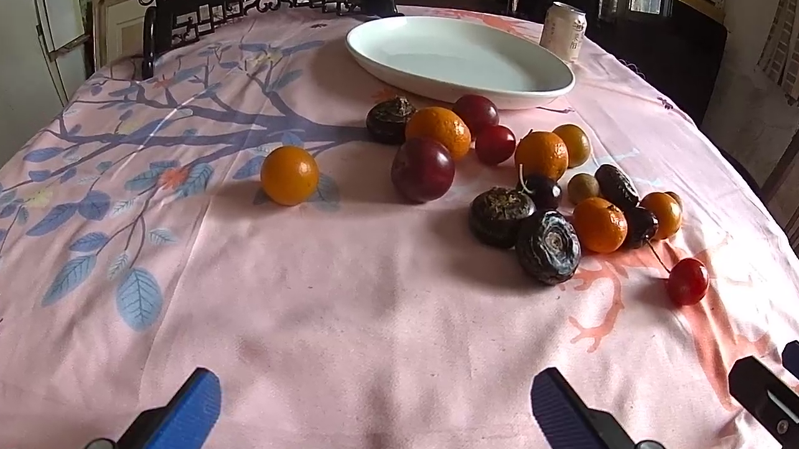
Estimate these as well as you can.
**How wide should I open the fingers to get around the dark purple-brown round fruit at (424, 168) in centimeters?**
3.8 centimeters.

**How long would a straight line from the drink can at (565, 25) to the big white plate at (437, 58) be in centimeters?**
23.6 centimeters.

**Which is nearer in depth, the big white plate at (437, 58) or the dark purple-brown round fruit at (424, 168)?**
The dark purple-brown round fruit.

